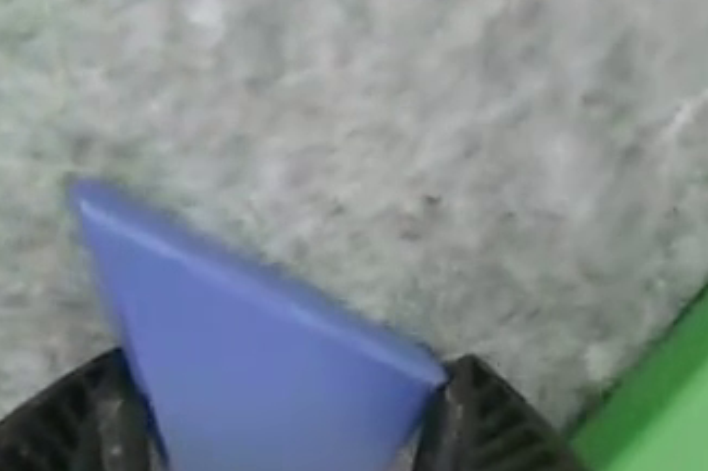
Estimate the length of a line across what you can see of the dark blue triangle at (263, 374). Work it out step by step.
Real span ≈ 2.9 cm
Endpoints: (146, 419), (385, 328)
Span in the image = sqrt((385 - 146)^2 + (419 - 328)^2) = 256 px
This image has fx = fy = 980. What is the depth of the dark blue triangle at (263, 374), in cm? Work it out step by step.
Distance from the camera = focal length * real span / span in the image = 980 * 2.9 / 256 = 11.1 cm
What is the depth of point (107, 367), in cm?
11.2
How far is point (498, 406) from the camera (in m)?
0.109
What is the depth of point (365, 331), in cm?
11.0
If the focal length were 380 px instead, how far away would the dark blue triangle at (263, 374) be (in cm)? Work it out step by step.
Distance from the camera = focal length * real span / span in the image = 380 * 2.9 / 256 = 4.3 cm
